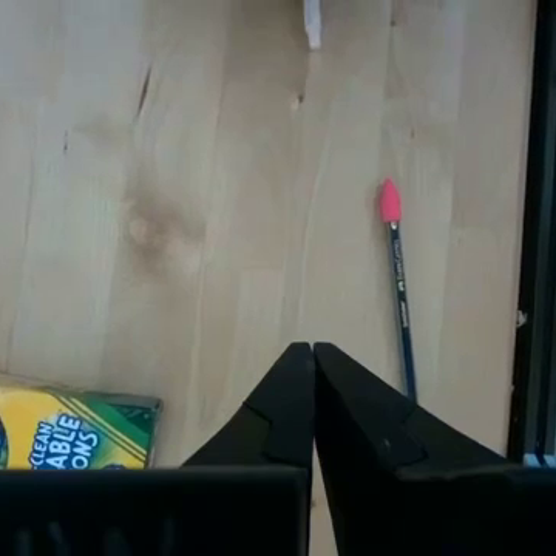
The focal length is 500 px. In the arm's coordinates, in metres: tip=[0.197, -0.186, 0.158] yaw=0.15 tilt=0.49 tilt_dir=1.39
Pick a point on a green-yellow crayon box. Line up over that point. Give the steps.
Green-yellow crayon box: at (3, 422)
Going straight down, the gripper lands at: (228, 352)
Gap right in the picture: about -0.106 m
Gap up in the picture: about -0.031 m
Picture right, in the arm's axes = (cos(yaw), sin(yaw)) = (cos(0.15), sin(0.15)) = (0.989, 0.149)
Picture up, in the arm's axes = (-sin(yaw), cos(yaw)) = (-0.149, 0.989)
Move = gap right * picture right + gap up * picture up = -0.106 * (0.989, 0.149) + (-0.031) * (-0.149, 0.989) = (-0.100, -0.046) m
Target = tip + move = (0.197, -0.186) + (-0.100, -0.046) = (0.097, -0.232) m
Distance to move = sqrt((-0.100)^2 + (-0.046)^2) = 0.110 m
Lined up before moving (within 0.02 m)? 0.110 >= 0.02, so no
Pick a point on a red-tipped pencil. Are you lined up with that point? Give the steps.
Red-tipped pencil: at (388, 192)
Going straight down, the gripper lands at: (228, 352)
Gap right in the picture: about 0.091 m
Gap up in the picture: about 0.090 m
Picture right, in the arm's axes = (cos(yaw), sin(yaw)) = (cos(0.15), sin(0.15)) = (0.989, 0.149)
Picture up, in the arm's axes = (-sin(yaw), cos(yaw)) = (-0.149, 0.989)
Move = gap right * picture right + gap up * picture up = 0.091 * (0.989, 0.149) + 0.090 * (-0.149, 0.989) = (0.077, 0.103) m
Target = tip + move = (0.197, -0.186) + (0.077, 0.103) = (0.274, -0.083) m
Distance to move = sqrt(0.077^2 + 0.103^2) = 0.129 m
Lined up (within 0.02 m)? 0.129 >= 0.02, so no
